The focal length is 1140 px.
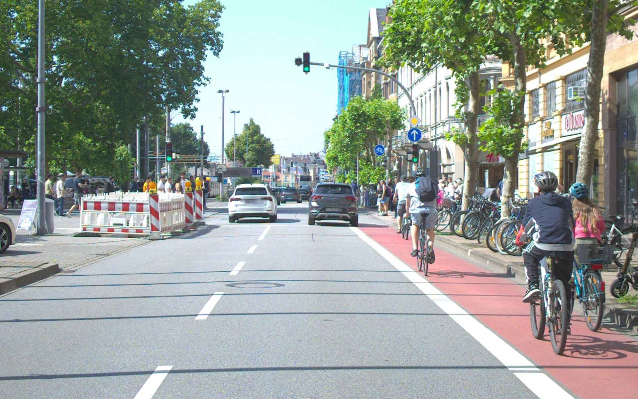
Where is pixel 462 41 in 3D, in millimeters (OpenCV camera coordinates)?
(3633, -3821, 28390)

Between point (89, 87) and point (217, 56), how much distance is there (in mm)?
8700

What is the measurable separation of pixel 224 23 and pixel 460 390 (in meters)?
53.9

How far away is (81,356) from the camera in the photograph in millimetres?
9947

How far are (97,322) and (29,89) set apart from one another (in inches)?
2139

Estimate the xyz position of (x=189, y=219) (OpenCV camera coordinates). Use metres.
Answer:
(-3.98, 0.76, 35.65)

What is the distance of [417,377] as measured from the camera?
886 cm

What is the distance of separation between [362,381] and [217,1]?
54175 millimetres

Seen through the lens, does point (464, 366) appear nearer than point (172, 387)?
No

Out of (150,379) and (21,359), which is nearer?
(150,379)

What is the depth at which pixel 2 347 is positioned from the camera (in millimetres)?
10478

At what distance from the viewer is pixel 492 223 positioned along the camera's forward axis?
2864 cm

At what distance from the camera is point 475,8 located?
80.4ft

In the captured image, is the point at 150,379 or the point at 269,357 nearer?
the point at 150,379

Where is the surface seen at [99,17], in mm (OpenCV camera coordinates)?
(-11242, -9141, 58915)

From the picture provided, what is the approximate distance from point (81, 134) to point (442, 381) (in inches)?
2368

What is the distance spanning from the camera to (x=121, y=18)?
6093 centimetres

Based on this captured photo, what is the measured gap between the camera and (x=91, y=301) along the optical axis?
1442cm

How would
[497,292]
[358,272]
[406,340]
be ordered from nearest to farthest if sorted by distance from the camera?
[406,340]
[497,292]
[358,272]

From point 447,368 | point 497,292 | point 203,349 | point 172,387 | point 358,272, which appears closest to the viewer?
point 172,387

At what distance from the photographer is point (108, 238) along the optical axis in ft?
100

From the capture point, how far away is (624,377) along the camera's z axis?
9148mm

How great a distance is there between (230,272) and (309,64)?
1148 inches
